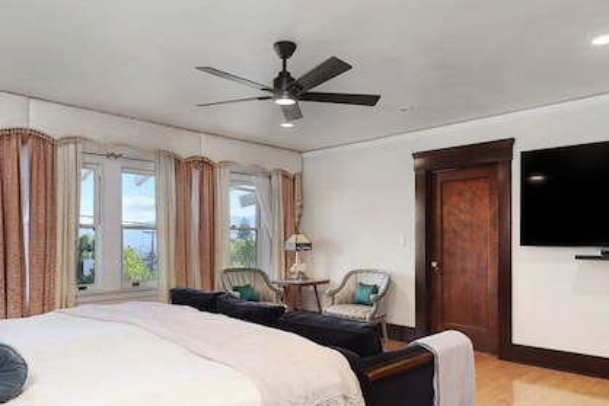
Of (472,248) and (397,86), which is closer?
(397,86)

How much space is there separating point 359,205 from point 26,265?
3.48m

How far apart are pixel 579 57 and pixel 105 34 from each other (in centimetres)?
291

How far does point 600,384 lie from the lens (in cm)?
368

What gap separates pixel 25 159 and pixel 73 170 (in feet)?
1.27

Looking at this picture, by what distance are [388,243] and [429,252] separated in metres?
0.52

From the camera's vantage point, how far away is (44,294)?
159 inches

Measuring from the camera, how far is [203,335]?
227 centimetres

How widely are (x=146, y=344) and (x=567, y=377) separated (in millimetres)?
3375

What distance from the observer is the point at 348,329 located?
225cm

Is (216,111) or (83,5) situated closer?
(83,5)

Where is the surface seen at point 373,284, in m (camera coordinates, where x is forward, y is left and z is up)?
(5.34, -0.77, -0.90)

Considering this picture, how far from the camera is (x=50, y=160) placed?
409 cm

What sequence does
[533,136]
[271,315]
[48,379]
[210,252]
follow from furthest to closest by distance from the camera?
1. [210,252]
2. [533,136]
3. [271,315]
4. [48,379]

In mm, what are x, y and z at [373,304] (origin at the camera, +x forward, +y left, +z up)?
(5056, -730, -1064)

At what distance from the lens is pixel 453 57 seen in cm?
302

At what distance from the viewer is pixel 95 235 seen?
4585mm

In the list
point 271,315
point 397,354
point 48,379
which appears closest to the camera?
point 48,379

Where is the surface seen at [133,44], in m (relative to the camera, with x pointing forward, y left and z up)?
(2.84, 1.02, 0.95)

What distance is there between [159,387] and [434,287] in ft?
13.1

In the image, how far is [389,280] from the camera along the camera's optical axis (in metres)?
5.30

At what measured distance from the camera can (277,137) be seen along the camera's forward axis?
217 inches
